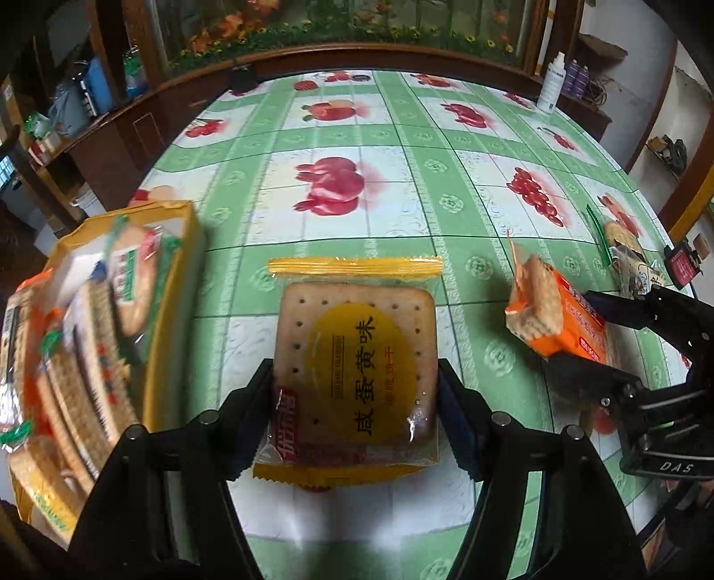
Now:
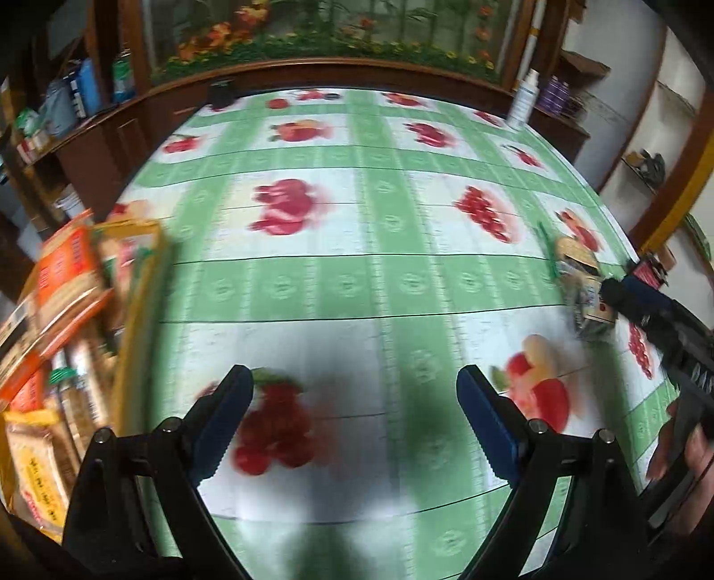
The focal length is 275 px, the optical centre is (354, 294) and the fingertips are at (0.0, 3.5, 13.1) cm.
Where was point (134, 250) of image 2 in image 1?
[161, 238]
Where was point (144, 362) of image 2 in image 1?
[179, 364]
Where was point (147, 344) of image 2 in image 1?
[180, 342]
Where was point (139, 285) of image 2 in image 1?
[169, 275]
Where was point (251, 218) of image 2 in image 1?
[295, 198]
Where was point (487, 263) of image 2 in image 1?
[547, 247]
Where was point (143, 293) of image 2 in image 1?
[175, 285]
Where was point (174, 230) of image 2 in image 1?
[205, 214]
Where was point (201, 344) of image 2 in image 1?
[245, 342]
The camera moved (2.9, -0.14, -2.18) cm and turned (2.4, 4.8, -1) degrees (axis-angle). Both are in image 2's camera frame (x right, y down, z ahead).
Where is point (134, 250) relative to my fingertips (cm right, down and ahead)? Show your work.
Same point in image 1: (161, 238)
Lens distortion: too large to triangulate
Depth by eye: about 14.6 cm
Right of the camera: about -15.4 cm
Down from the camera: about -3.1 cm
From the fingertips = (right, down, depth) - fingertips = (-15.4, -3.1, 14.6) - (0.0, 3.5, 13.1) = (-15.4, -6.6, 1.5) cm
Is that point where the fingertips would close? no
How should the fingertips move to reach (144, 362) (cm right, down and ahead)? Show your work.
Same point in image 1: (179, 364)
Lens distortion: too large to triangulate
Depth by eye: about 14.4 cm
Right of the camera: about -14.3 cm
Down from the camera: about 4.7 cm
From the fingertips = (right, down, depth) - fingertips = (-14.3, 4.7, 14.4) - (0.0, 3.5, 13.1) = (-14.3, 1.2, 1.3) cm
Is that point where the fingertips would close? no
